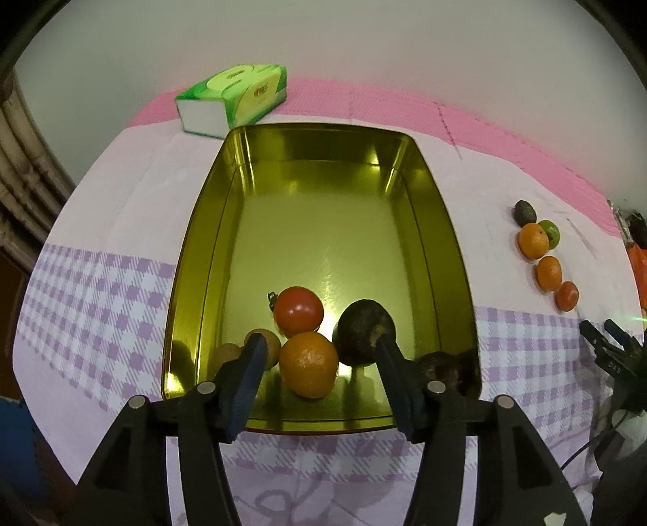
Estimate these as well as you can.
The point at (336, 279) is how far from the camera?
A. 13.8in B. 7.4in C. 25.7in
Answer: B.
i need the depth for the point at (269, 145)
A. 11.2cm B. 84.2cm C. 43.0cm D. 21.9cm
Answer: D.
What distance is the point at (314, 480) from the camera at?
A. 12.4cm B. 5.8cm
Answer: A.
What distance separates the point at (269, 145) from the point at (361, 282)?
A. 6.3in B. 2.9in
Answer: A.
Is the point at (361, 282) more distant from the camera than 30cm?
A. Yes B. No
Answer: B.
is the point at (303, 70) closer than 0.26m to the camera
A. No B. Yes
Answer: A.
